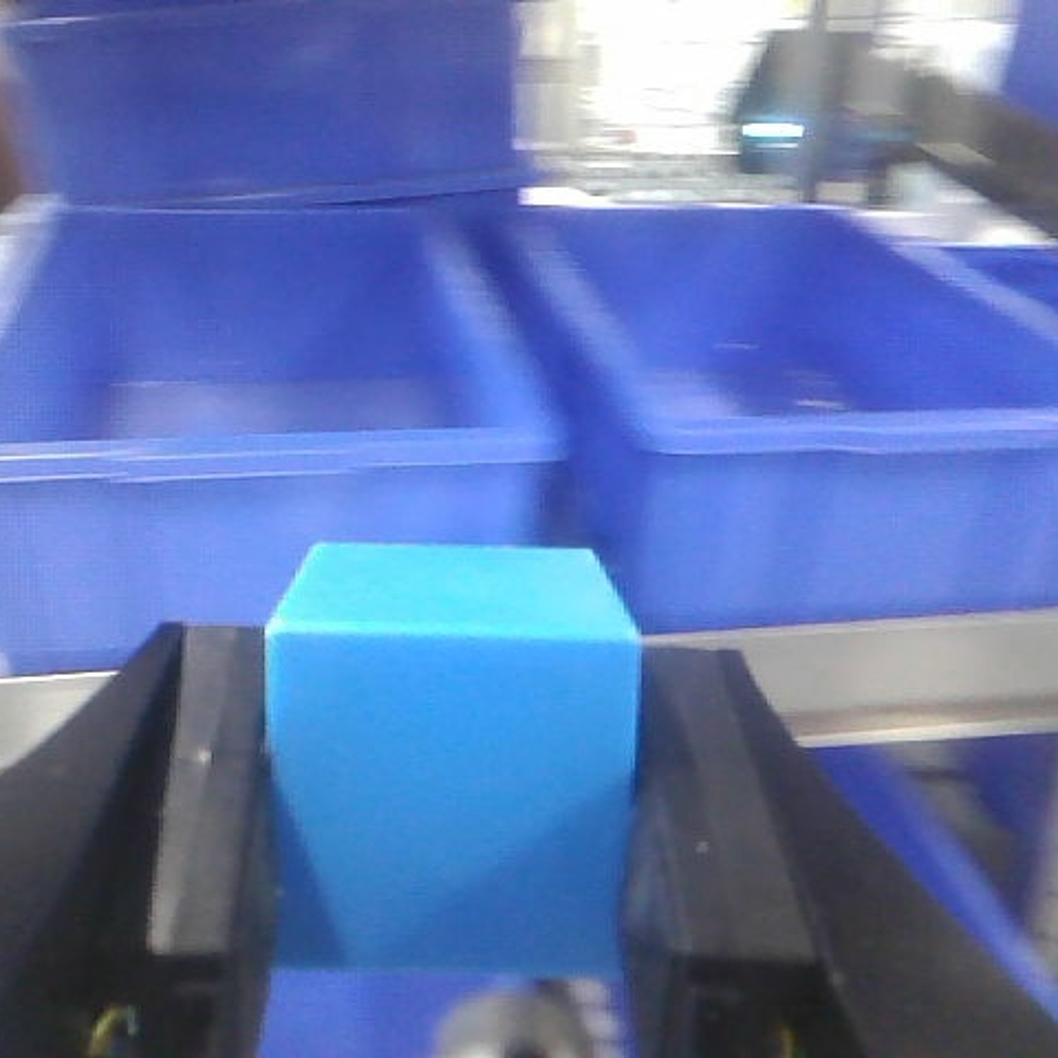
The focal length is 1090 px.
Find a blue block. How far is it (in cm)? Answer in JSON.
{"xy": [448, 728], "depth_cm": 10.2}
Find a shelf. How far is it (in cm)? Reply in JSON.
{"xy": [931, 662], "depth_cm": 71.5}
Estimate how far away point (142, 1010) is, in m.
0.081
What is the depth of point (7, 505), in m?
0.599
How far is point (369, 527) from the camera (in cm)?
62.8
